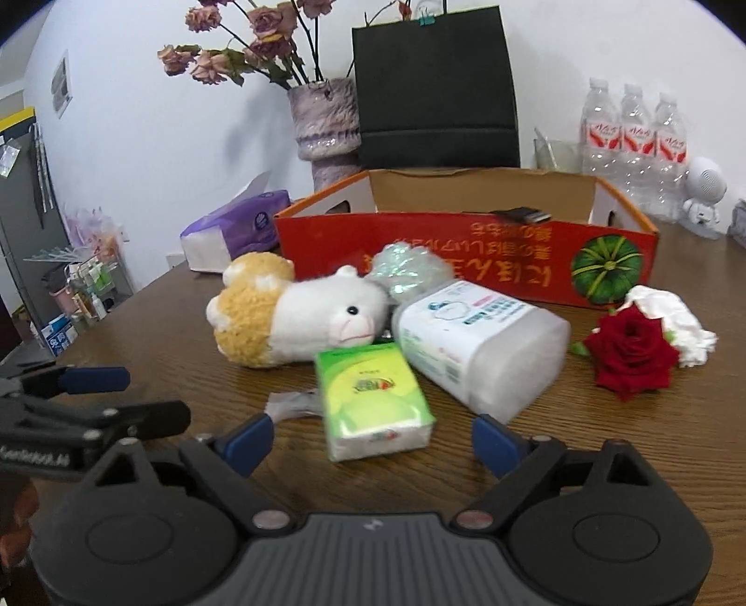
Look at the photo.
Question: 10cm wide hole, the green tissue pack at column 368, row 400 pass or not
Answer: yep

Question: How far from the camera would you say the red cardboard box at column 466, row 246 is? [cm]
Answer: 24.7cm

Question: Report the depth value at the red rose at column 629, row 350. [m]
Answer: 0.153m

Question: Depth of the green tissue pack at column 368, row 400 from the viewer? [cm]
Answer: 16.4cm

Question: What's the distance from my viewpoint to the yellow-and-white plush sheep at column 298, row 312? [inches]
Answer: 8.2in

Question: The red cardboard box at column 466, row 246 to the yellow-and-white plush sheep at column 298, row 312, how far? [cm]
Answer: 13.2cm

